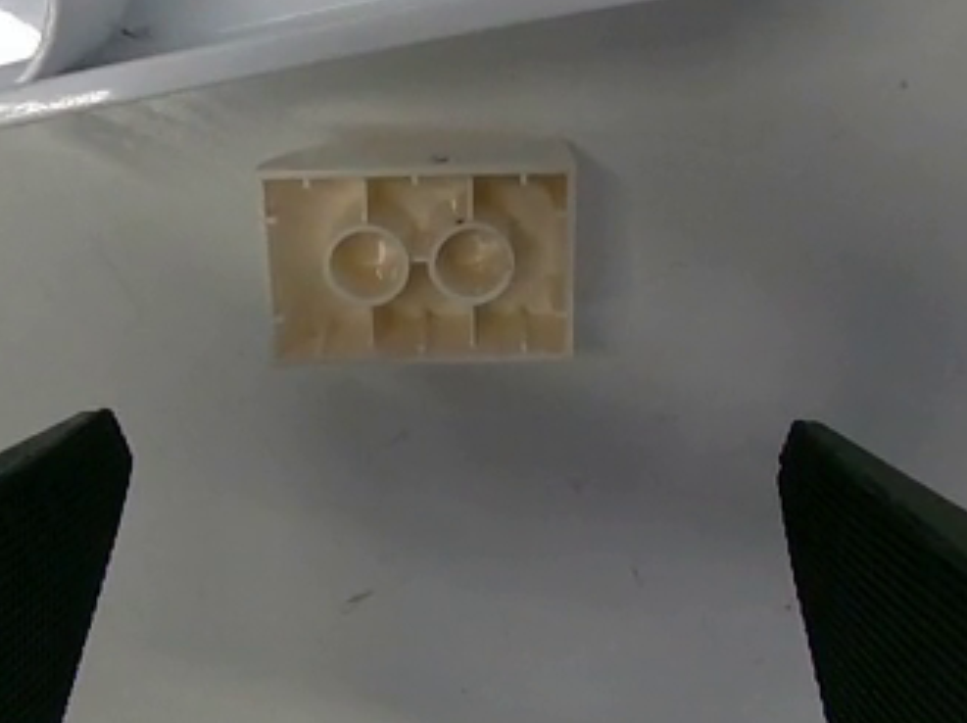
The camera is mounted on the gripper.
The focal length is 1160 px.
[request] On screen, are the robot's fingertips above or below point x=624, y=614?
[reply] Above.
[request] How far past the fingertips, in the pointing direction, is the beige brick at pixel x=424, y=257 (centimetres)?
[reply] 4 cm.
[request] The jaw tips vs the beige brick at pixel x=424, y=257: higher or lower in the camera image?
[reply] Lower.
